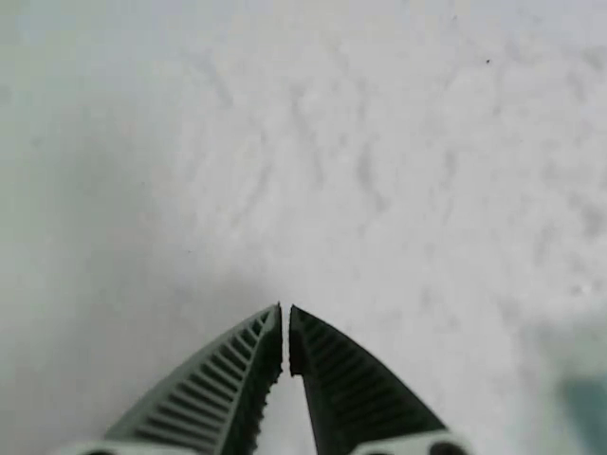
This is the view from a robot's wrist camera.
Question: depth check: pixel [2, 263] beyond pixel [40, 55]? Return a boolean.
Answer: false

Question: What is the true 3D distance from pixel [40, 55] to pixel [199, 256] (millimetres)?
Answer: 131

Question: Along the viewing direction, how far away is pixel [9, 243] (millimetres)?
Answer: 180

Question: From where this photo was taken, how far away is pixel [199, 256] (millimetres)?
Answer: 171

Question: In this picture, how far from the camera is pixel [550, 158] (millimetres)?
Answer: 167

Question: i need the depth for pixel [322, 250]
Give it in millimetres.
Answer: 166

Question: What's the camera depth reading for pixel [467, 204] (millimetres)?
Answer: 165

